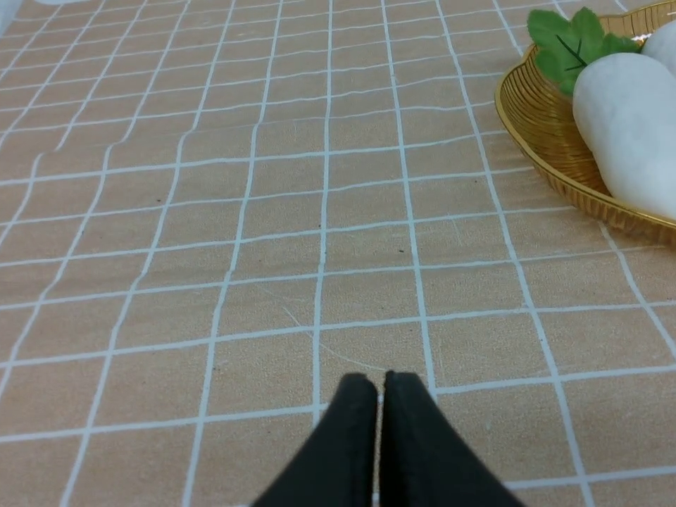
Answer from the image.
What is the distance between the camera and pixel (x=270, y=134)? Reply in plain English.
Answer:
About 42.6 centimeters from the camera.
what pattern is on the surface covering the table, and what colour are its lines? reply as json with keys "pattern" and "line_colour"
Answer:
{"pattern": "grid", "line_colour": "white"}
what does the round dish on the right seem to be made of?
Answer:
it looks like it's made of shiny gold-coloured metal.
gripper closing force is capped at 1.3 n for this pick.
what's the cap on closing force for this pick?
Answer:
1.3 n
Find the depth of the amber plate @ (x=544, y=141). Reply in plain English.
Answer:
36.9 centimeters.
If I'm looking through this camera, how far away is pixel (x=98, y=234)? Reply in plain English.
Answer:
The depth is 37.0 centimeters.
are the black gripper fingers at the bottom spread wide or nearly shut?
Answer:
nearly shut
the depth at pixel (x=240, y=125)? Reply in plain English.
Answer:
Looks like 44.7 centimeters.
